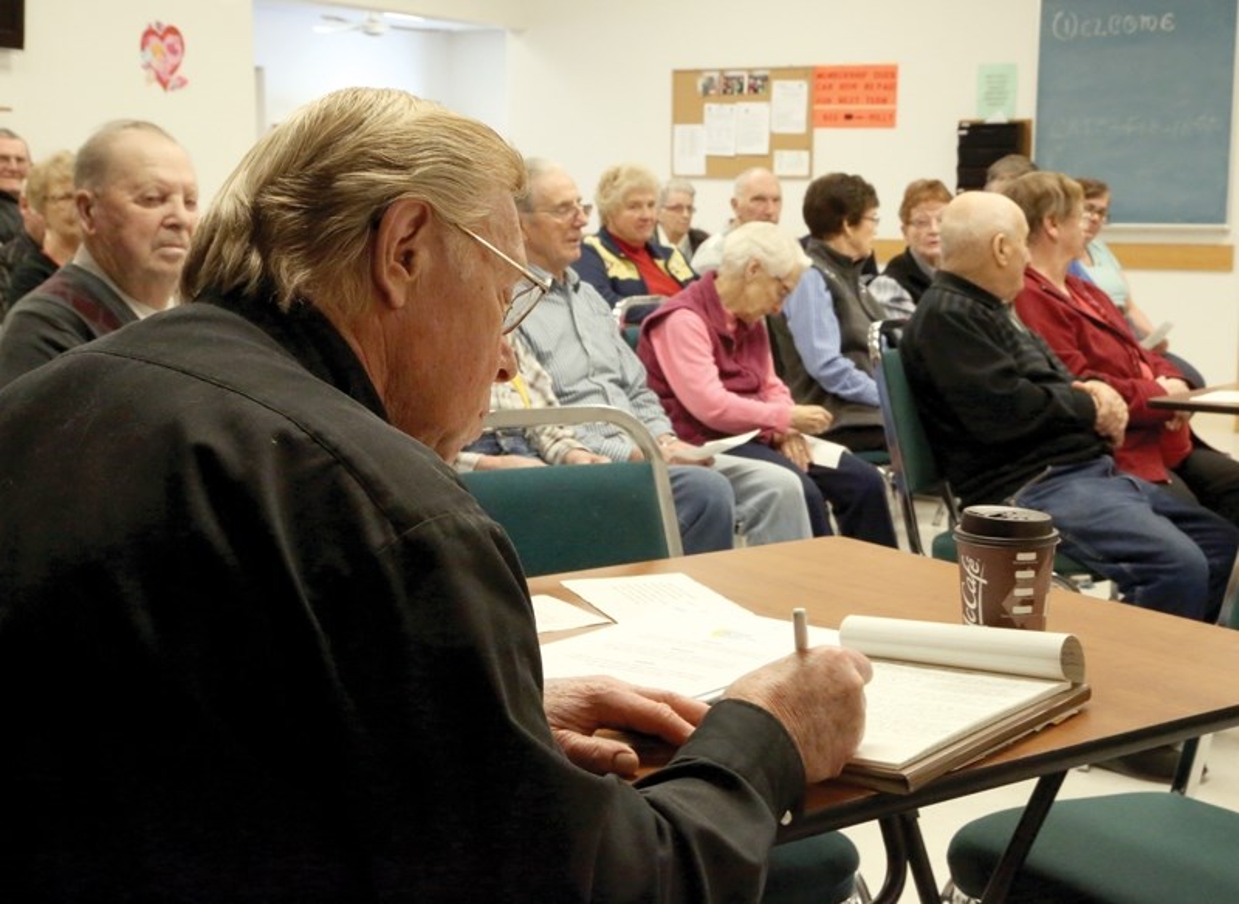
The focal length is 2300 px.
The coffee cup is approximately 0.08 meters in width.
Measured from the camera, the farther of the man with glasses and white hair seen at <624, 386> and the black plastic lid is the man with glasses and white hair.
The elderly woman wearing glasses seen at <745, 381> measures 0.40 meters across.
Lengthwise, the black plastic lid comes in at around 0.08 meters.
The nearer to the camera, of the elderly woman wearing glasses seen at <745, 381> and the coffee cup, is the coffee cup.
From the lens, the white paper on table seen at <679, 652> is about 2.03 meters away.
